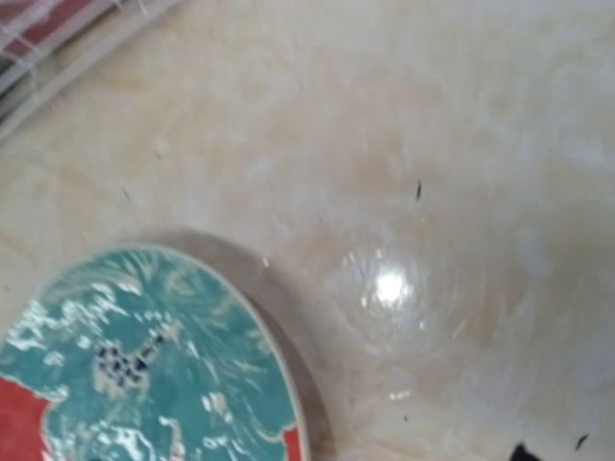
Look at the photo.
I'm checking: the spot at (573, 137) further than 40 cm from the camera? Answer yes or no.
No.

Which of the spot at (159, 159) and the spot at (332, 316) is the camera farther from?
The spot at (159, 159).

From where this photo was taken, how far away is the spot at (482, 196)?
Around 22.7 cm.

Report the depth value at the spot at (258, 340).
Around 21.6 cm.

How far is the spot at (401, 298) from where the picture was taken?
Around 22.6 cm.

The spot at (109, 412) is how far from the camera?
Around 24.7 cm.

